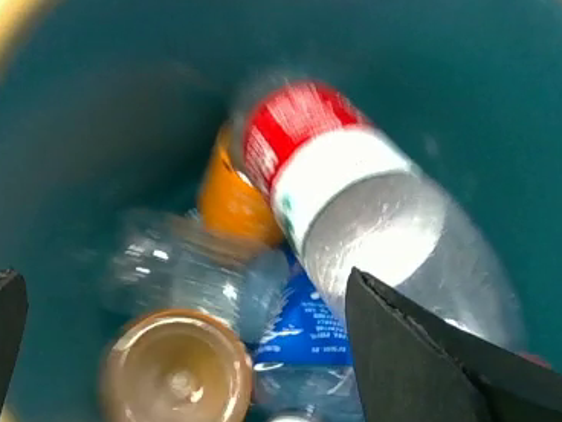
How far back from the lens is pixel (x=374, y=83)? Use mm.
That's 309 millimetres.
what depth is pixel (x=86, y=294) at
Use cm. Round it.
Estimated at 29 centimetres.
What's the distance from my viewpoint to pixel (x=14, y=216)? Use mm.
Pixel (x=14, y=216) sits about 227 millimetres away.
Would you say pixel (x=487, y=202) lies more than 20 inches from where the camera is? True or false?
false
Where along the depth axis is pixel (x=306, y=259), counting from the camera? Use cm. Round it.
Roughly 25 centimetres from the viewpoint.
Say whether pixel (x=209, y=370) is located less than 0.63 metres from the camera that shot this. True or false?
true
